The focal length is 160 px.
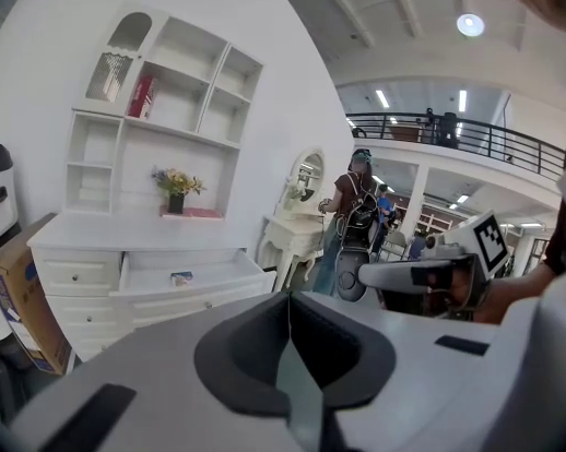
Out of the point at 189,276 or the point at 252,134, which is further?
the point at 252,134

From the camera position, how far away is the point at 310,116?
5.066 feet

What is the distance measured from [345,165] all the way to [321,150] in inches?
30.01

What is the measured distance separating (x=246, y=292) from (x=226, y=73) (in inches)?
55.90

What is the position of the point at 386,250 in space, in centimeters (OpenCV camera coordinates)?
(224.9, 56.4, 322.6)

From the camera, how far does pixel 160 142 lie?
2.781 ft

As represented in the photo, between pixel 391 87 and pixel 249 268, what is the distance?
5.429m

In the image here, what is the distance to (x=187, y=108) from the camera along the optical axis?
85.5cm

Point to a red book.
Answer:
(142, 97)

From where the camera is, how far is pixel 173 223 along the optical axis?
2.745ft

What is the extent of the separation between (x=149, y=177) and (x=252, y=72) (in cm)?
103.9

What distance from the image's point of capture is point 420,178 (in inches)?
114.36

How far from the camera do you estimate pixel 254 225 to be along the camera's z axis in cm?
159.4

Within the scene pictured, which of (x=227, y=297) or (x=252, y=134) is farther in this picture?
(x=252, y=134)

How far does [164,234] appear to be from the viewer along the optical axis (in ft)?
2.287

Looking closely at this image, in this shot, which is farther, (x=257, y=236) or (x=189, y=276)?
(x=257, y=236)

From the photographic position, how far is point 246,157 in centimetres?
128.1

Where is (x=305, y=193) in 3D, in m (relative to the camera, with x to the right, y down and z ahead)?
(0.239, -0.346, 1.727)
